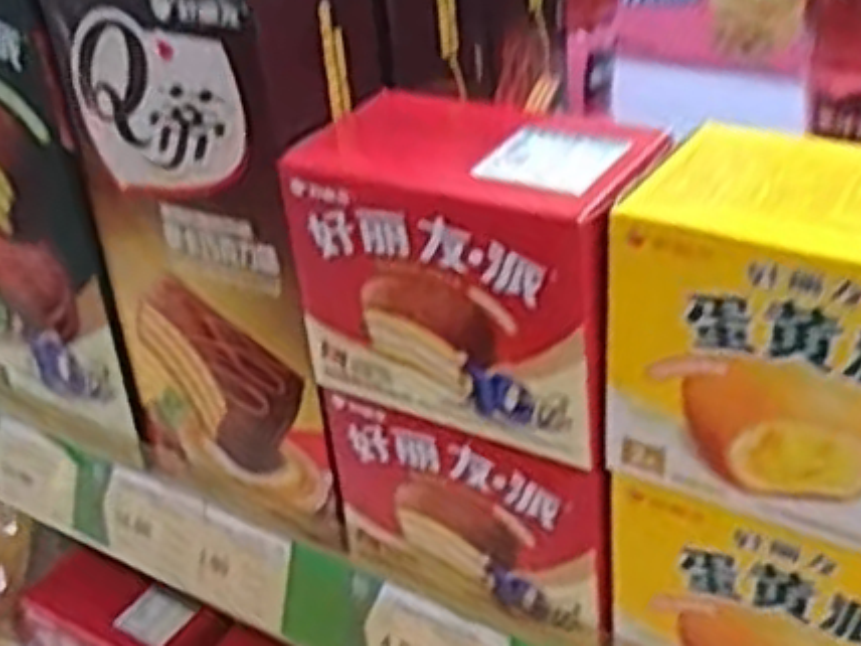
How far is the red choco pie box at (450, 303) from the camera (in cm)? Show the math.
Edges: (285, 216), (604, 288)
Real span ~ 10.5 cm
Apparent span = sqrt((604 - 285)**2 + (288 - 216)**2) = 327 px
Focal length ~ 1220 px
Distance from the camera = focal length * real span / apparent span = 1220 * 10.5 / 327 = 39.2 cm
